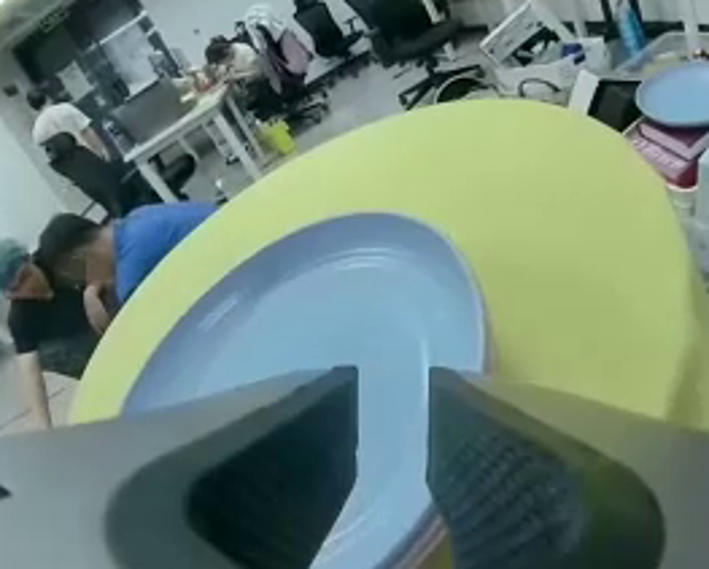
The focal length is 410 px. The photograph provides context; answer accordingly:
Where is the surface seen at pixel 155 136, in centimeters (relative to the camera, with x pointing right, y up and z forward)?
(-110.2, 75.1, 200.9)

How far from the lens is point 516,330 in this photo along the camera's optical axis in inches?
8.83

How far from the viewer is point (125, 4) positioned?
3.921 metres

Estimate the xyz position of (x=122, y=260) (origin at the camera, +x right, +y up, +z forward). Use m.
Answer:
(-0.668, 0.045, 1.119)

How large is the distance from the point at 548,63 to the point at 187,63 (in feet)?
15.996

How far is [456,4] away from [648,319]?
4.064 meters

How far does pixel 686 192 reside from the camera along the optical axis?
62.6 centimetres

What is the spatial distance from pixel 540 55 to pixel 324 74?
400.5cm

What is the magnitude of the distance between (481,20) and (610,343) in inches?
151.00

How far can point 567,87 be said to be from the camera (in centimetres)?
101.4

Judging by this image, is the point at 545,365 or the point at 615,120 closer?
the point at 545,365

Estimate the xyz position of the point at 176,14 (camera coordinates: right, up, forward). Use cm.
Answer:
(-234.0, 321.1, 415.9)

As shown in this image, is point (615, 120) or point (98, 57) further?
point (98, 57)

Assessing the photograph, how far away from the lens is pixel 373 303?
0.264 meters

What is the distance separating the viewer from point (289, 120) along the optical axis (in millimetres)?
3703

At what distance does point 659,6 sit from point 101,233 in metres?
2.836

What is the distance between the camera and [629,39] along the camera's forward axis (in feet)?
4.137

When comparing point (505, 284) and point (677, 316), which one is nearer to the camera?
point (677, 316)

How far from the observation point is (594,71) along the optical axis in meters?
1.010

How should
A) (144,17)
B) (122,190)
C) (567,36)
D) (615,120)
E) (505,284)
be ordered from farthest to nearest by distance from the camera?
(144,17) → (122,190) → (567,36) → (615,120) → (505,284)

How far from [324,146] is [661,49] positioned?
145.4 cm

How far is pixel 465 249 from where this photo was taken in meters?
0.290

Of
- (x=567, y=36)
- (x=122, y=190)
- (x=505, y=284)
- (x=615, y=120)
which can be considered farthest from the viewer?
(x=122, y=190)
